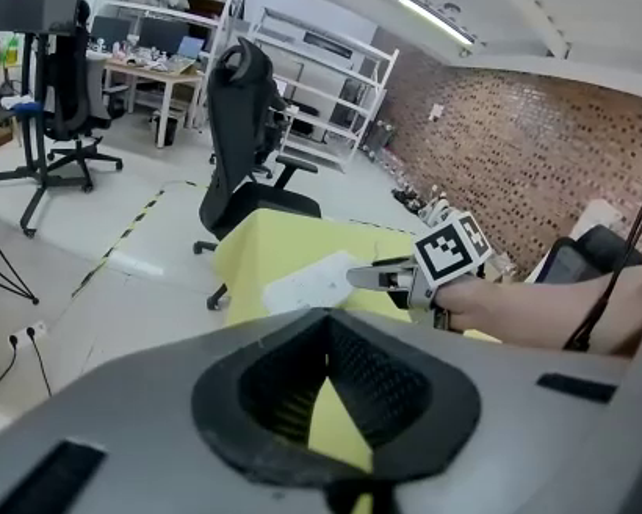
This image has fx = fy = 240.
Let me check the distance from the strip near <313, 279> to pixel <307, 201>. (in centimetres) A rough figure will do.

about 93 cm

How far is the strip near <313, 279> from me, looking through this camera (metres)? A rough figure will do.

about 0.41 m

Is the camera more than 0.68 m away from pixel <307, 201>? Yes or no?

yes

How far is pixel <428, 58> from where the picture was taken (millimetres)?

about 3488 mm

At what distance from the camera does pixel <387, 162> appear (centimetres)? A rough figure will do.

about 445 cm

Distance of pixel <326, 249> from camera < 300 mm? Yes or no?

no

